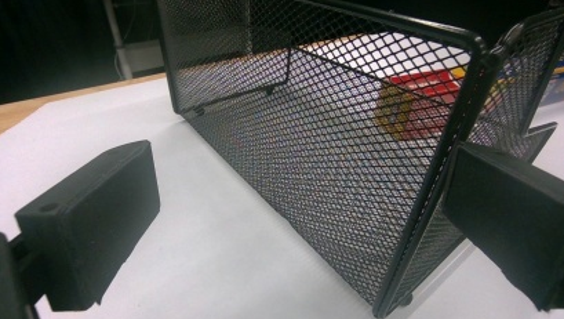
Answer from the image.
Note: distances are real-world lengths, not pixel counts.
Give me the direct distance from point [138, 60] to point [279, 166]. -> Straight line: 1.687 metres.
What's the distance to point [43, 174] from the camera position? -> That's 0.273 metres.
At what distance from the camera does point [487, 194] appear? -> That's 0.072 metres.
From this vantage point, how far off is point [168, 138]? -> Point [168, 138] sits about 0.327 metres away.
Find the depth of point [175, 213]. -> The camera is 0.238 metres from point [175, 213].
